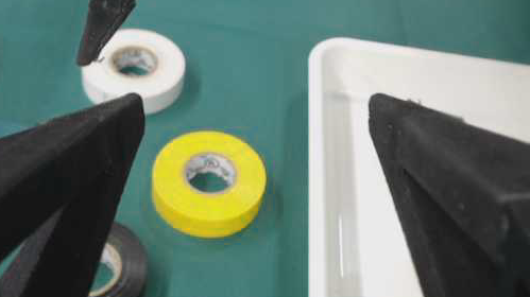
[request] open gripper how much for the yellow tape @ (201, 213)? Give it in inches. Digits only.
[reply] 2.9
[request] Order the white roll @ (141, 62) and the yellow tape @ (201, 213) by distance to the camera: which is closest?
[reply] yellow tape
